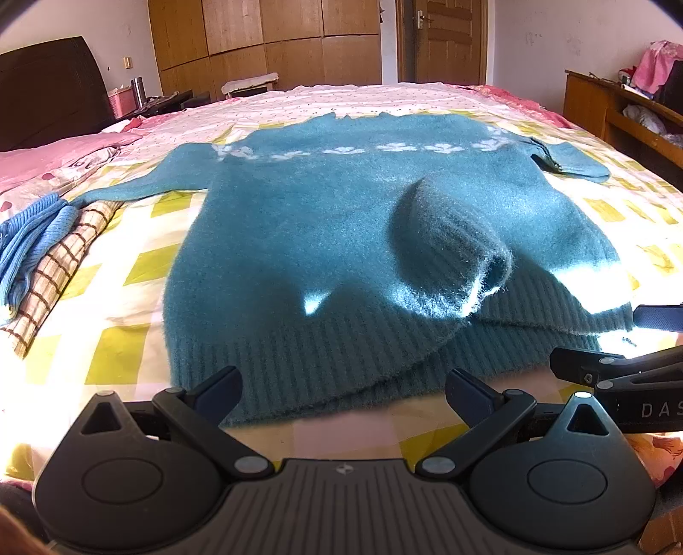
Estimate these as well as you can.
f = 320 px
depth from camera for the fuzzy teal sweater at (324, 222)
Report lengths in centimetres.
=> around 26.7 centimetres
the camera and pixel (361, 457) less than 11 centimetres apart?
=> no
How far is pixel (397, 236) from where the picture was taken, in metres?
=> around 0.227 metres
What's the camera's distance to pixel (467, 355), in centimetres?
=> around 17.8 centimetres
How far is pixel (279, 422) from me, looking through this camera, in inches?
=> around 6.4 inches
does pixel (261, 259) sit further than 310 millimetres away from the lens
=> no
